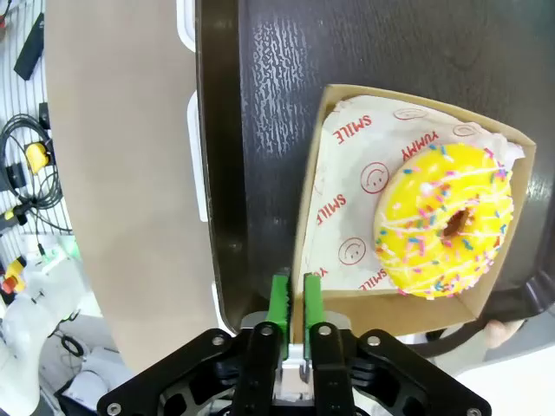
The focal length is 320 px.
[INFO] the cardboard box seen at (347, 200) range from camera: 16 centimetres
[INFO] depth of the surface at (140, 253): 45 centimetres
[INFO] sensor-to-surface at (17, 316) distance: 43 centimetres
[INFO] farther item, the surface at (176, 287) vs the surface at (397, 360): the surface at (176, 287)
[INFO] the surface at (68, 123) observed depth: 39 centimetres
